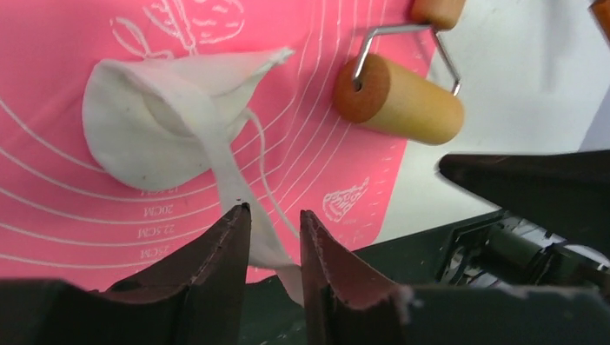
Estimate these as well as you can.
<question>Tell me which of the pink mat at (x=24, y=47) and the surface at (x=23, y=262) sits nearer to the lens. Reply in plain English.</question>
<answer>Between the pink mat at (x=24, y=47) and the surface at (x=23, y=262), the one closer to the camera is the pink mat at (x=24, y=47).</answer>
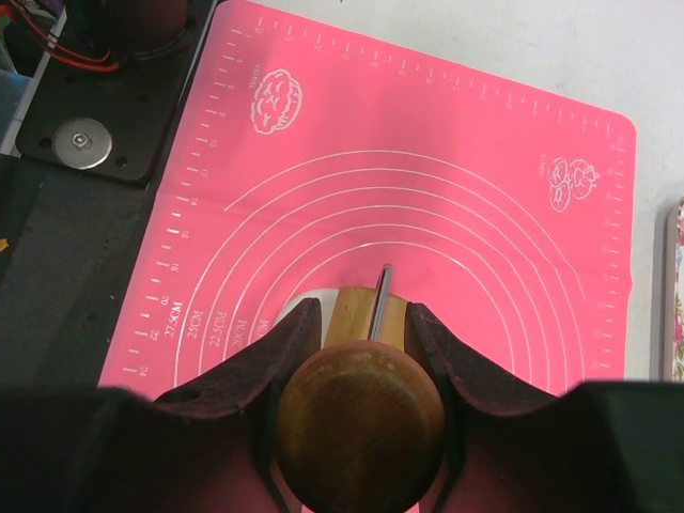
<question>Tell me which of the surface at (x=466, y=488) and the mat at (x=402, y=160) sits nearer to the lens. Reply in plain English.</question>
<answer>Between the surface at (x=466, y=488) and the mat at (x=402, y=160), the one closer to the camera is the surface at (x=466, y=488).</answer>
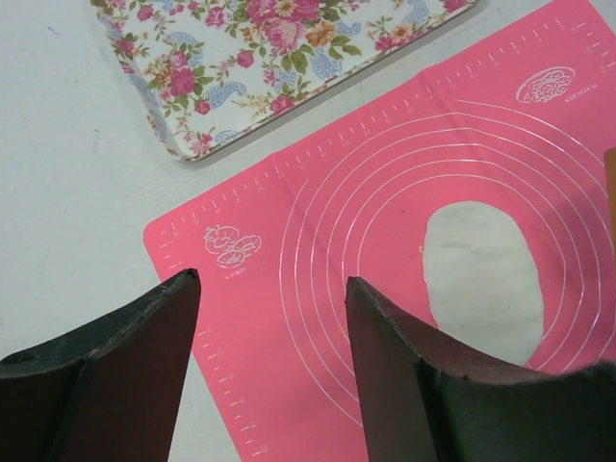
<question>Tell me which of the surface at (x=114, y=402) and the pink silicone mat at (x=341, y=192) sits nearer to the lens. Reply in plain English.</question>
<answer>Between the surface at (x=114, y=402) and the pink silicone mat at (x=341, y=192), the one closer to the camera is the surface at (x=114, y=402).</answer>
